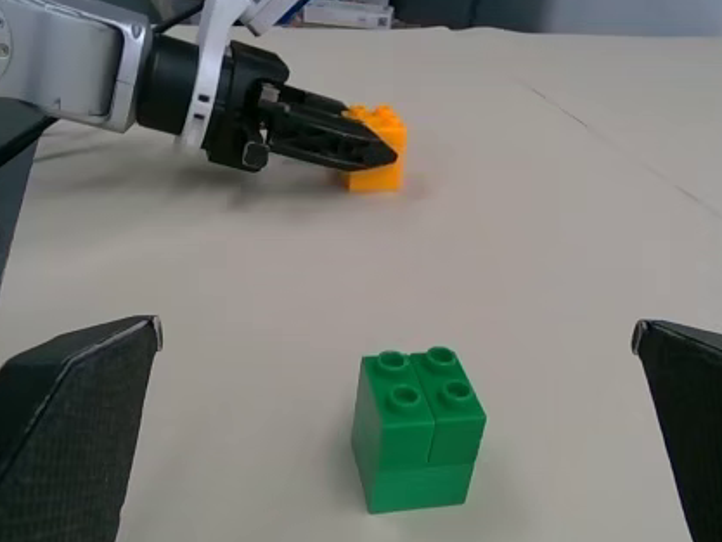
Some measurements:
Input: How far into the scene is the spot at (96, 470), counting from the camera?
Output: 3.0 inches
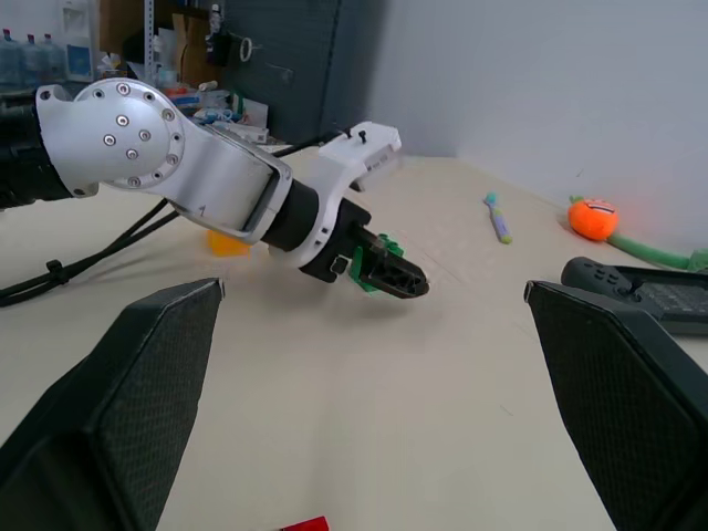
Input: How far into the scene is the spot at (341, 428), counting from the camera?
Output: 9.4 inches
